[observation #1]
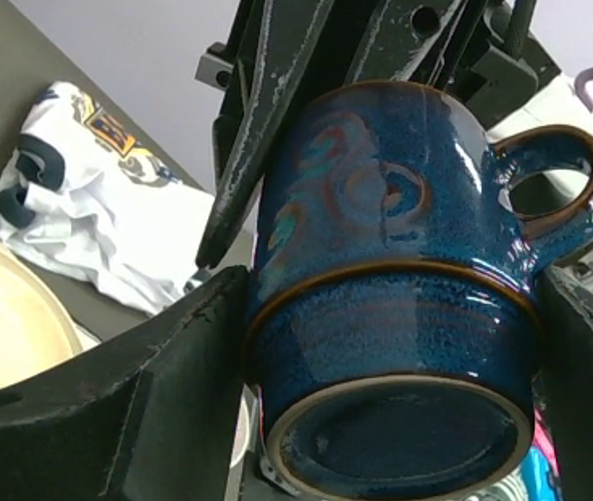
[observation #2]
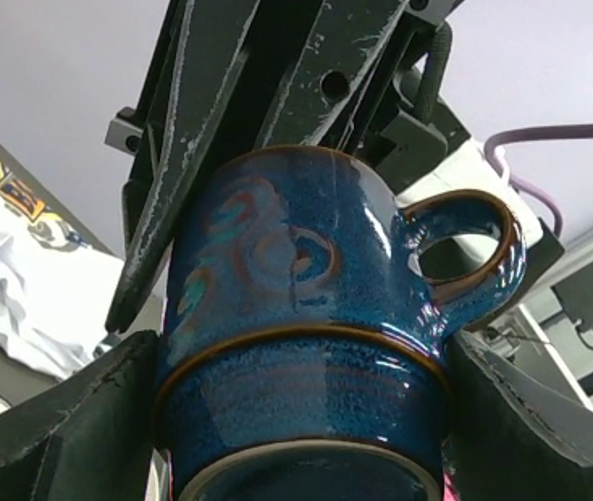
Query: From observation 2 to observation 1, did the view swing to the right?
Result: No
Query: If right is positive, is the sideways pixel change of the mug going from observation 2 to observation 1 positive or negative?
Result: Positive
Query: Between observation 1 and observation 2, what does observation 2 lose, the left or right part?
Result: Left
